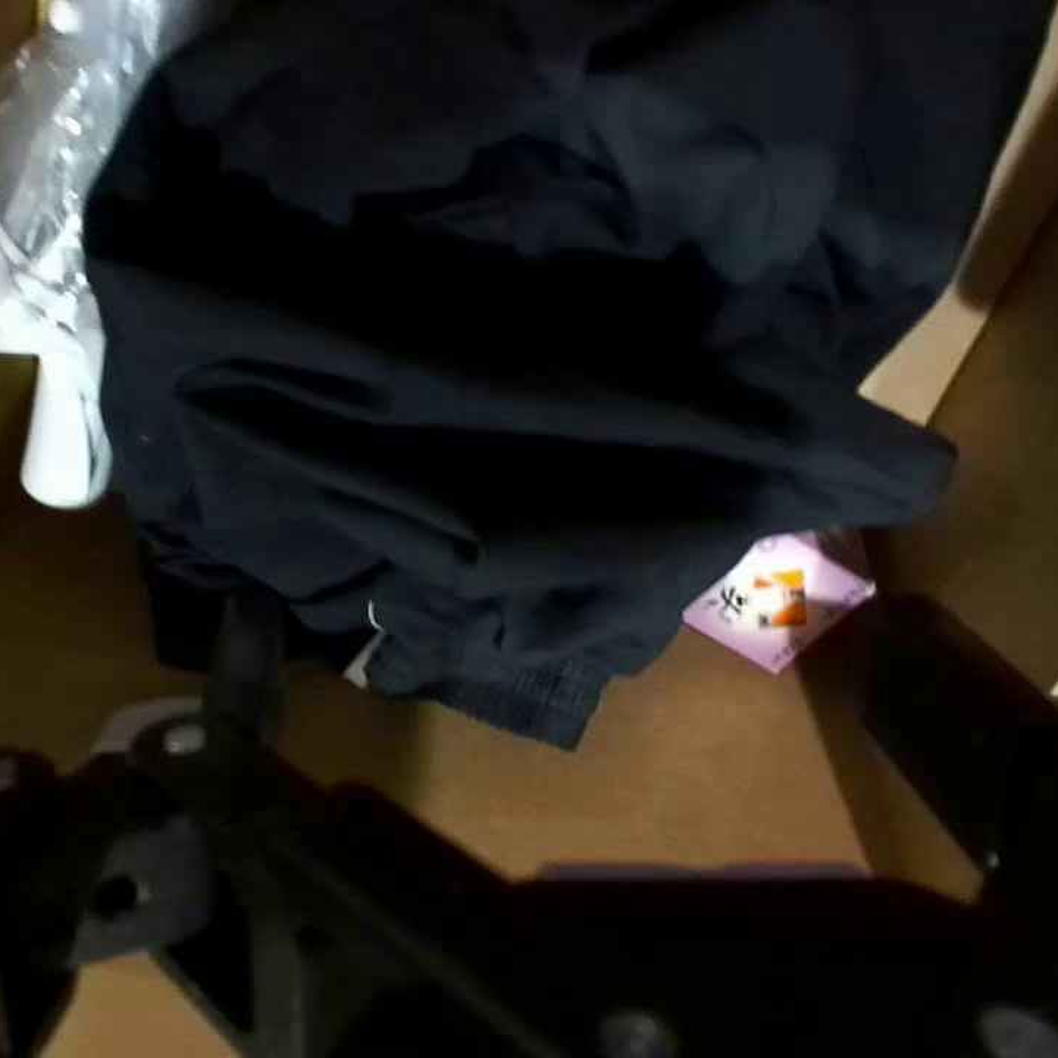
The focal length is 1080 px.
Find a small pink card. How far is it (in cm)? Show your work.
Pixel: (786, 592)
Edge pixels: (731, 648), (826, 557)
Size in the image = √((826 − 731)² + (648 − 557)²) = 132 px
Physical size ≈ 4.9 cm
Depth = focal length × physical size ÷ size in the image = 1080 × 4.9 ÷ 132 = 40.1 cm
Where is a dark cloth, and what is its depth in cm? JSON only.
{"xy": [525, 244], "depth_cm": 29.9}
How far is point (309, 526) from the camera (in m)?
0.329
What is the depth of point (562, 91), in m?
0.287
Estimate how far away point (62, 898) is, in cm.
11.0
